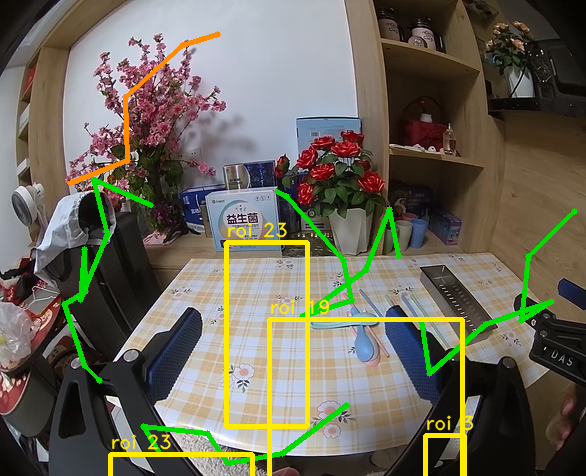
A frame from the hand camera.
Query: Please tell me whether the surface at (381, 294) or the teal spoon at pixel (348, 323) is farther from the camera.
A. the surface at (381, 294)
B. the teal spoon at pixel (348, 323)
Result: A.
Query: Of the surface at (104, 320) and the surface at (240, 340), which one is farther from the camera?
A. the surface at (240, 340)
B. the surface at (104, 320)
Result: B.
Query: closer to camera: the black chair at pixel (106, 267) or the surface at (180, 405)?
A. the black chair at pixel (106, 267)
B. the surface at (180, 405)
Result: B.
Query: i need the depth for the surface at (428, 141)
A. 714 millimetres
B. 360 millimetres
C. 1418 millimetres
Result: A.
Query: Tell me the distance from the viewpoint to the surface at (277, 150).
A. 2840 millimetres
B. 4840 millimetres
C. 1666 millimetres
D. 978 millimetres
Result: D.
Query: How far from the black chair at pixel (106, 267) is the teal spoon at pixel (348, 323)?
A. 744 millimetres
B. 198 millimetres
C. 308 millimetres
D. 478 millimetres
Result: A.
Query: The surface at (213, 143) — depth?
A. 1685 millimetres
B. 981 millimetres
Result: B.
